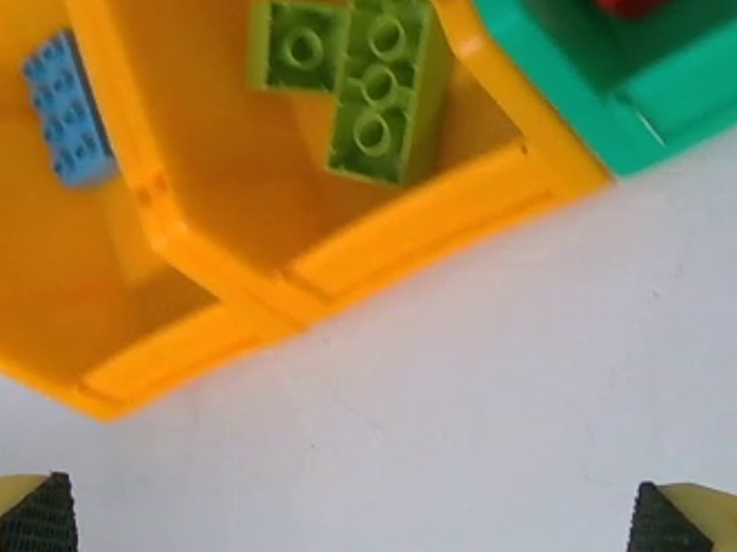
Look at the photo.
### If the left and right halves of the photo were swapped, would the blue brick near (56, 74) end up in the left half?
No

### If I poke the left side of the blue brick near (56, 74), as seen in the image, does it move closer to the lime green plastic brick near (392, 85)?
Yes

